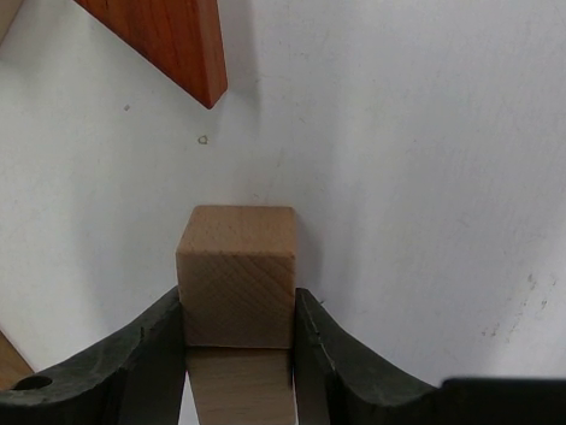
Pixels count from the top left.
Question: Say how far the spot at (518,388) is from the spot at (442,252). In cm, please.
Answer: 11.7 centimeters

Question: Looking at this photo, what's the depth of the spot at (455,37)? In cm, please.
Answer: 12.2 centimeters

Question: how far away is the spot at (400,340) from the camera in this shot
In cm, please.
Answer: 16.0 centimeters

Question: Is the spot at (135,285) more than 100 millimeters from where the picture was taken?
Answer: yes

